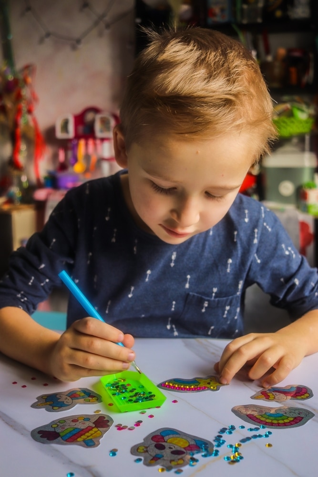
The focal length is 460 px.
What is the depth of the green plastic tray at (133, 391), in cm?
53.8
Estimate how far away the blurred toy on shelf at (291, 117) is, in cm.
217.6
